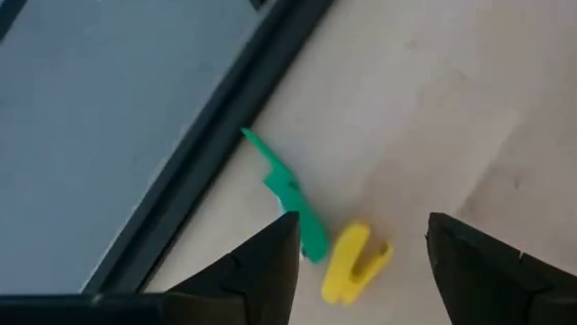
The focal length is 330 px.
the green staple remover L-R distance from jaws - 3.4cm to the left
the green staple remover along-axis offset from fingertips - 5.2cm
